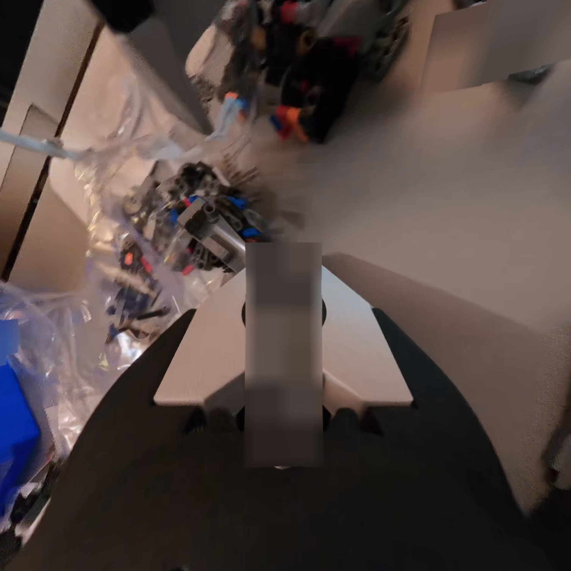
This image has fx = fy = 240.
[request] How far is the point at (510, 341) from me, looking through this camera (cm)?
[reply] roughly 11.3 cm
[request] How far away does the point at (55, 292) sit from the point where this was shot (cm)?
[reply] roughly 27.5 cm
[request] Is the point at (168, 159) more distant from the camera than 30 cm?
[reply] no
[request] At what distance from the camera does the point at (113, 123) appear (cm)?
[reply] roughly 22.9 cm
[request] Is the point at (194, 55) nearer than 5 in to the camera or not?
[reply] no
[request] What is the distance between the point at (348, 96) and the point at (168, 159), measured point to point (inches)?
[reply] roughly 6.0 in
